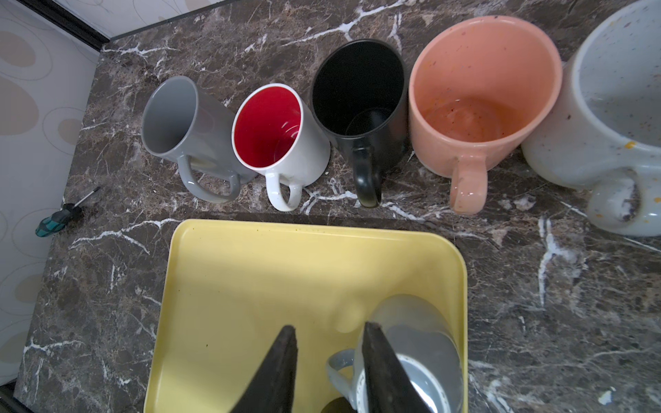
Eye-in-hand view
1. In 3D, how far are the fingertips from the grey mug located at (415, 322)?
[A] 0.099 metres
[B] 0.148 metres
[A] 0.099 metres
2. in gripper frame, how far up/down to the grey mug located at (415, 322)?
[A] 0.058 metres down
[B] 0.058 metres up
[A] 0.058 metres down
